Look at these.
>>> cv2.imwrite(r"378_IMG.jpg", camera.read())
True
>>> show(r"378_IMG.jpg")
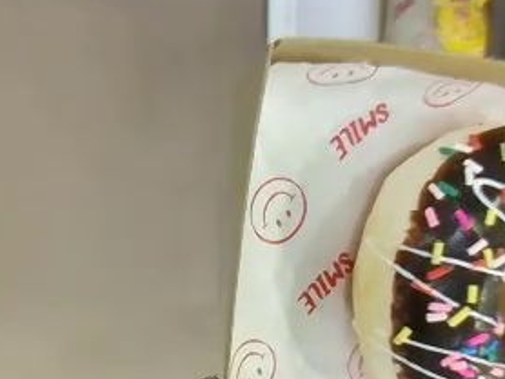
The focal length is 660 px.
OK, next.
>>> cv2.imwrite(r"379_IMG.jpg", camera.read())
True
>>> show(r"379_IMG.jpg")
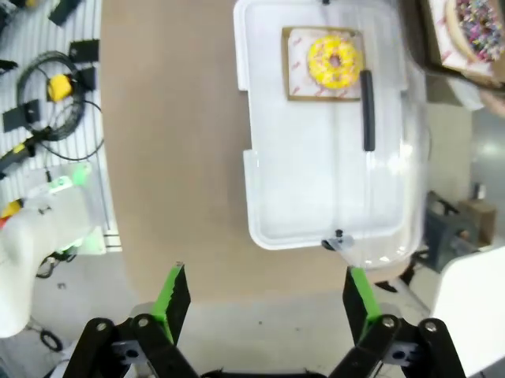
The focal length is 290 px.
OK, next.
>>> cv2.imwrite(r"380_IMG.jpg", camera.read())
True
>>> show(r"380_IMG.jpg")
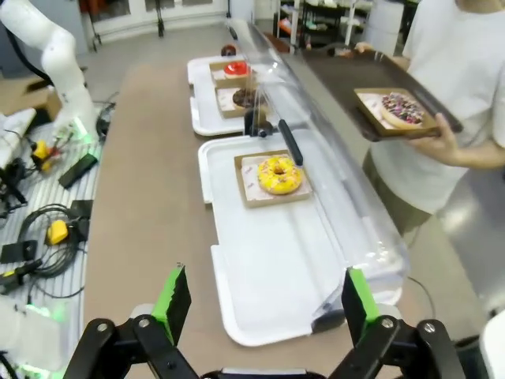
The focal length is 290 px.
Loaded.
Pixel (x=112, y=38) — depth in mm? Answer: 3349
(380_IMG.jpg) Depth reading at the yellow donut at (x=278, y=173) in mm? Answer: 608
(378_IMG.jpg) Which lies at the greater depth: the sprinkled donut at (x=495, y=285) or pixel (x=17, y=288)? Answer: pixel (x=17, y=288)
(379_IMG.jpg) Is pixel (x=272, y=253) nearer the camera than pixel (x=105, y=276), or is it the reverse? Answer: pixel (x=272, y=253)
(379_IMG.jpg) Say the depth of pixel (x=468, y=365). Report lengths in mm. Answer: 726
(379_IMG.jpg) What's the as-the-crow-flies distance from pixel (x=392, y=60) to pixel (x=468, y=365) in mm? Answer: 1101
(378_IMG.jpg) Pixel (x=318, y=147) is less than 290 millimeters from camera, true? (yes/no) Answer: yes
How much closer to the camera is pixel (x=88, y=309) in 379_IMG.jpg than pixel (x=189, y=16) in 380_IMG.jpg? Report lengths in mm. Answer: 1875
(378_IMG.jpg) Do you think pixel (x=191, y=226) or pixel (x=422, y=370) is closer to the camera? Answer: pixel (x=422, y=370)
